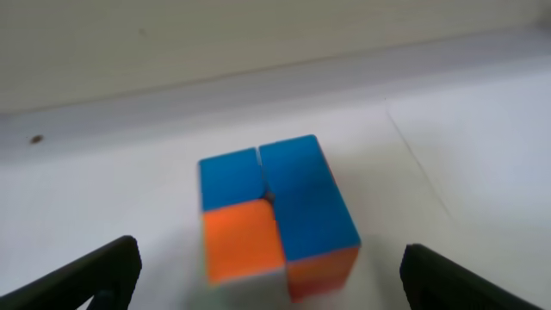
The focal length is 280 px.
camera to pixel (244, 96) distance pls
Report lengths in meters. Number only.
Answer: 0.229
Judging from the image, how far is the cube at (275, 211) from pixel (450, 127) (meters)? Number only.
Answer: 0.157
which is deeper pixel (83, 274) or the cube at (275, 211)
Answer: cube at (275, 211)
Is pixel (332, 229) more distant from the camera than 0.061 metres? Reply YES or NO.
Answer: YES
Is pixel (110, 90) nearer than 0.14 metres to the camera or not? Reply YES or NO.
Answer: NO
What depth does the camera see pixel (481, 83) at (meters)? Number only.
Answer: 0.221
